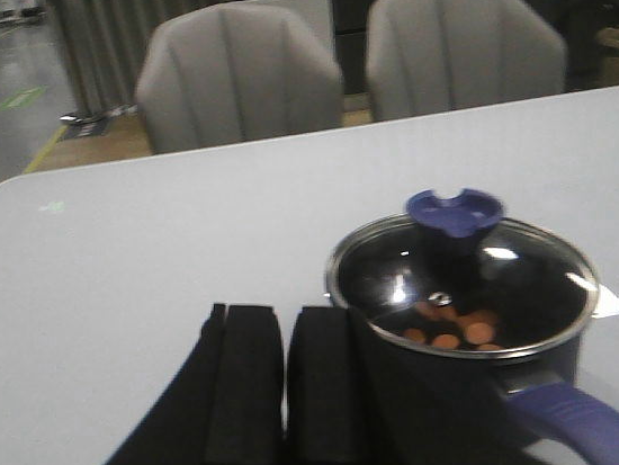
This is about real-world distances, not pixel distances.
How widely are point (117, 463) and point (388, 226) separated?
37.4cm

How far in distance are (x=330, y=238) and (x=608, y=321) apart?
10.72 inches

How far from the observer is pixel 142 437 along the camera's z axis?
0.073 m

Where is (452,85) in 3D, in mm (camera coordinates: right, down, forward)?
(359, -370, 1389)

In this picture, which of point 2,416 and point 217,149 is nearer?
point 2,416

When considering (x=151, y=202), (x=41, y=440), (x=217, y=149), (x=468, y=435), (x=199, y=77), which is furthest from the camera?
(x=199, y=77)

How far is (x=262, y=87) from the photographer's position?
1.335m

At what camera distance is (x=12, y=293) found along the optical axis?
0.563 meters

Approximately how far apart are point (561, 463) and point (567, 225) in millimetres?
312

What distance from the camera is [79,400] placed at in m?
0.424

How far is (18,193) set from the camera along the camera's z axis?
0.789 metres

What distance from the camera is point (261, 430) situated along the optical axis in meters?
0.077

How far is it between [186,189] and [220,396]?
0.699 metres

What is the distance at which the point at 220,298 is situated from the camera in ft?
1.725

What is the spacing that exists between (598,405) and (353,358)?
21.9cm

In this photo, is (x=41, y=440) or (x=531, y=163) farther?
(x=531, y=163)

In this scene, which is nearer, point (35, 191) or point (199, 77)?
point (35, 191)

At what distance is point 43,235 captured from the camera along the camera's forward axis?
0.667m

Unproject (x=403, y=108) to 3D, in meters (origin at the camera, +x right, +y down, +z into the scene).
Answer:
(0.228, -0.300, 1.338)

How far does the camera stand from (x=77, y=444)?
387 millimetres

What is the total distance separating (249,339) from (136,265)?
526mm

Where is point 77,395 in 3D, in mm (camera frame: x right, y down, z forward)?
(-179, 126, 428)

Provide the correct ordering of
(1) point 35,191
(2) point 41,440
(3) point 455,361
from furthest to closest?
1. (1) point 35,191
2. (2) point 41,440
3. (3) point 455,361
